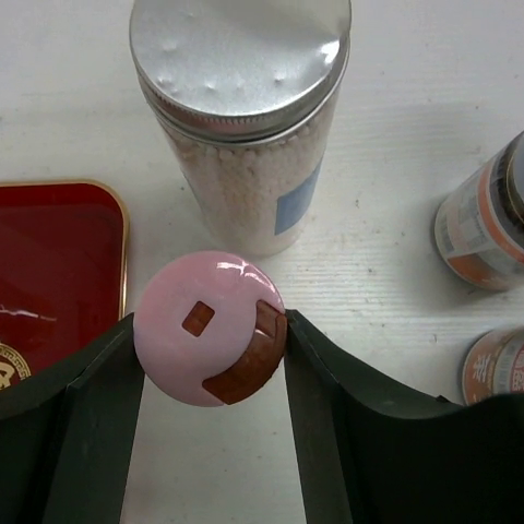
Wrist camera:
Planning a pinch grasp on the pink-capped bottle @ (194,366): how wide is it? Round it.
4 centimetres.

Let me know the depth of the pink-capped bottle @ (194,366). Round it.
12 centimetres.

